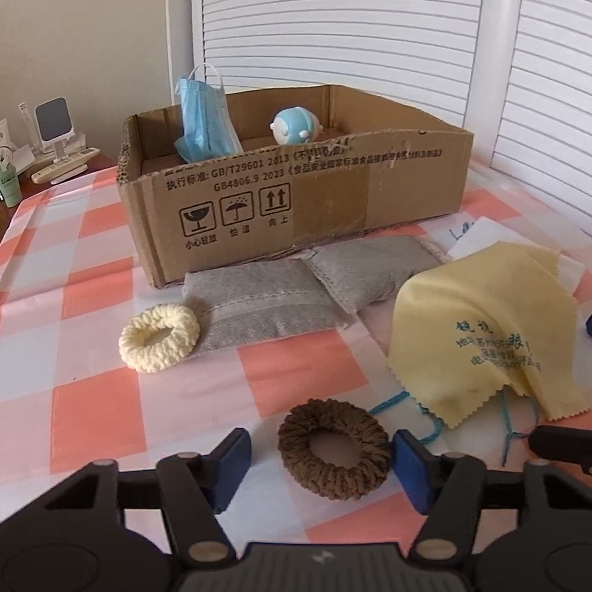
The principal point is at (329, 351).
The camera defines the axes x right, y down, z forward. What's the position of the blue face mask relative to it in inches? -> (-4.2, -8.2, 11.9)
